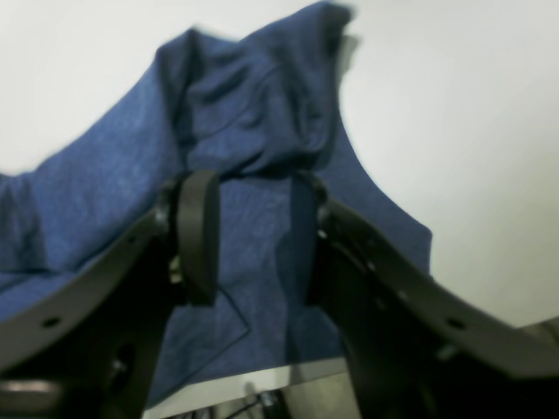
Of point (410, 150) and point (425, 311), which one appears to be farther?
point (410, 150)

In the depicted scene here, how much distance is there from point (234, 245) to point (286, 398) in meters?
0.095

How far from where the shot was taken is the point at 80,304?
5.8 centimetres

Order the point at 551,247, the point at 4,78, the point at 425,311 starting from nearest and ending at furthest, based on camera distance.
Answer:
1. the point at 425,311
2. the point at 551,247
3. the point at 4,78

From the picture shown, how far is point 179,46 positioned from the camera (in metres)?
0.178

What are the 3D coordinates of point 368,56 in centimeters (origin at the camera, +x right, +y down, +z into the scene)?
(5.3, -9.2, 19.3)

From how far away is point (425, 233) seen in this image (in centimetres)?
17.6

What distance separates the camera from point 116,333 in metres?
0.064

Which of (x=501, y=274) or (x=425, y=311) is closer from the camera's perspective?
(x=425, y=311)

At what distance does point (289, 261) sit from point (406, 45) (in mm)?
144

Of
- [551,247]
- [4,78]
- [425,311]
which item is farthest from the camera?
[4,78]

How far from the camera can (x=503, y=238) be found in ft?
0.553

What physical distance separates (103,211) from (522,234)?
24.0cm

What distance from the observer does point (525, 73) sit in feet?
0.566

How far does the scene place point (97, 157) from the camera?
20.5cm

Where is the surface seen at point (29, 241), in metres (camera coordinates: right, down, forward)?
(-0.177, 0.023, 0.219)

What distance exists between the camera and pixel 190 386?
20.4 centimetres

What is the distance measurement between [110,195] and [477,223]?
0.700ft

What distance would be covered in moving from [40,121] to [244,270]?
8.28 inches

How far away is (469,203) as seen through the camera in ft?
0.571

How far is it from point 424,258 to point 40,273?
26.0 cm

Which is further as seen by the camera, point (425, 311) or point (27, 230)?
point (27, 230)

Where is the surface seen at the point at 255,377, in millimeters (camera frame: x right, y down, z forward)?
(-15, 103, 193)
